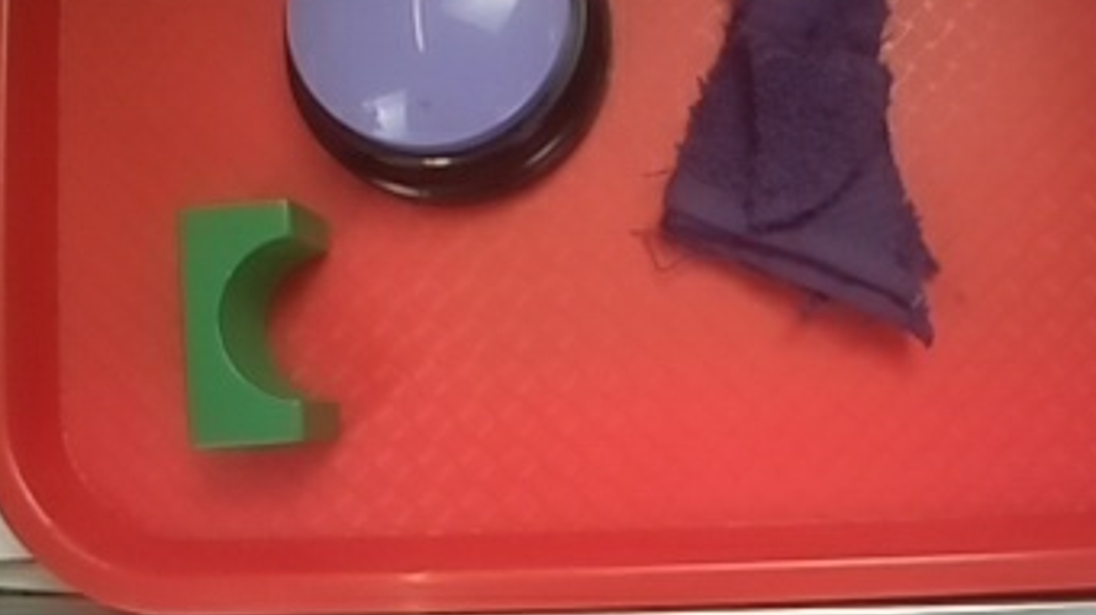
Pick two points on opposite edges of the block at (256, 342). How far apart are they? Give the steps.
True span ≈ 5.8 cm
Opposite edges: (249, 205), (263, 447)
Span in pixels = √((263 - 249)² + (447 - 205)²) = 242 px
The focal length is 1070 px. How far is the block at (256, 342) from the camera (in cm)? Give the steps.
Distance = focal length · true span / span in pixels = 1070 · 5.8 / 242 = 25.6 cm
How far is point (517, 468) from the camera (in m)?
0.283
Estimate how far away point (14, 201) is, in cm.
27.3
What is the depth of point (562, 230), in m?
0.285
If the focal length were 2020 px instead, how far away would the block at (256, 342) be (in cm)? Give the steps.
Distance = focal length · true span / span in pixels = 2020 · 5.8 / 242 = 48.4 cm
